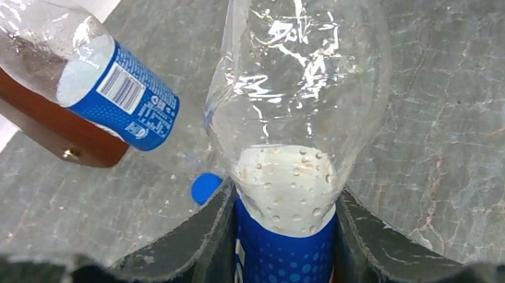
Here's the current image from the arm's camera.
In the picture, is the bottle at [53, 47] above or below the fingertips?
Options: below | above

above

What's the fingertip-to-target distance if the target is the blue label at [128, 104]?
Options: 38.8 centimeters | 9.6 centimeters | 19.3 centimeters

19.3 centimeters

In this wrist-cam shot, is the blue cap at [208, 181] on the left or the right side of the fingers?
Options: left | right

left

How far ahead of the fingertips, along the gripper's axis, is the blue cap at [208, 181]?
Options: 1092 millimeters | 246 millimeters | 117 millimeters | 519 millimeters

117 millimeters

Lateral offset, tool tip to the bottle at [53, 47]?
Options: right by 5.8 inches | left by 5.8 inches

left by 5.8 inches

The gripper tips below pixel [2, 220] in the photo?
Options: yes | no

no

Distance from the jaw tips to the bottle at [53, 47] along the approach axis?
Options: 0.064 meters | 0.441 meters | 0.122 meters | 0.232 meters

0.122 meters

